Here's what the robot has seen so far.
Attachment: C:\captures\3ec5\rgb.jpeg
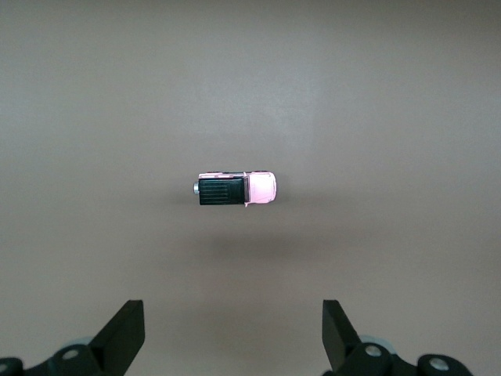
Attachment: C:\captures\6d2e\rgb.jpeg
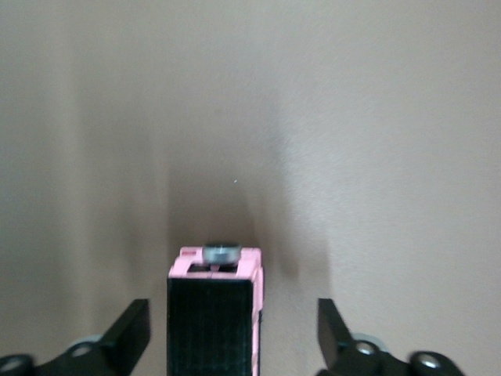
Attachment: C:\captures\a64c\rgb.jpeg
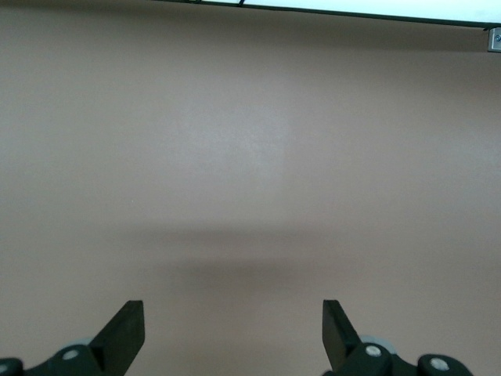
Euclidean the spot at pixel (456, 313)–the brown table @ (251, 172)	49.6 centimetres
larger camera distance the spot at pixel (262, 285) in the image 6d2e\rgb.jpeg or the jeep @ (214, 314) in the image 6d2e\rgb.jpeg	the spot at pixel (262, 285) in the image 6d2e\rgb.jpeg
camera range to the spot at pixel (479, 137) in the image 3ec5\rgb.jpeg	49.1 centimetres
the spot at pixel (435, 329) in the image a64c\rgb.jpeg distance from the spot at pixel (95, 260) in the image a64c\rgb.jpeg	67.1 centimetres
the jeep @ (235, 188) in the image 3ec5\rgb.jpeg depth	40.8 centimetres
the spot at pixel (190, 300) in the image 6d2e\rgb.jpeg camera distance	14.4 centimetres
